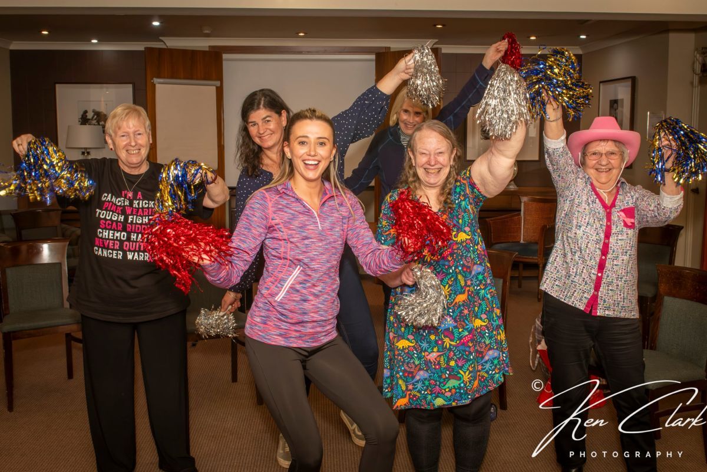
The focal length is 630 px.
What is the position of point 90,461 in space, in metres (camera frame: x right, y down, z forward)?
(-1.27, 1.09, 3.05)

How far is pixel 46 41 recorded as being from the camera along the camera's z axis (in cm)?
833

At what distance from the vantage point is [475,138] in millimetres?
8609

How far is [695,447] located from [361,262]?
7.12 feet

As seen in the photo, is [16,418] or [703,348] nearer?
[703,348]

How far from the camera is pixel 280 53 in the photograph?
823 centimetres

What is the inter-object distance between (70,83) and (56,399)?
5941 mm

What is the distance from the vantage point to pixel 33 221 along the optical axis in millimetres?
6039

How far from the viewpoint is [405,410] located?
11.0 feet

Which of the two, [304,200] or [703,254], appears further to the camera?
[703,254]

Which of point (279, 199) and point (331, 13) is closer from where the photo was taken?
point (279, 199)

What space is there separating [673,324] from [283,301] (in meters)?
2.13

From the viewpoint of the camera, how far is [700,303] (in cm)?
298

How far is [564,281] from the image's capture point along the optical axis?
2.52m

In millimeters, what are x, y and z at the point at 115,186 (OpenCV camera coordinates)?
(-922, -193, 2436)

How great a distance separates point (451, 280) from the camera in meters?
2.25

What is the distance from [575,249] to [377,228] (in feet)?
2.65

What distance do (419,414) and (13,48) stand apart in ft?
27.4

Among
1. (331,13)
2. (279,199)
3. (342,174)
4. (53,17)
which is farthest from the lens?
(53,17)

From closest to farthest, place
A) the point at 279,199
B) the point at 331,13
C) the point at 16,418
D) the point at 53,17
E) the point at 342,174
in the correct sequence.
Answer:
the point at 279,199 < the point at 342,174 < the point at 16,418 < the point at 331,13 < the point at 53,17

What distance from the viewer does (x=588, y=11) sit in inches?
209

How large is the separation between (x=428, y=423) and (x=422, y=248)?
0.82 meters

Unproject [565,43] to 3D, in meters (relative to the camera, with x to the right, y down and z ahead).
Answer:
(2.83, -2.55, 8.38)
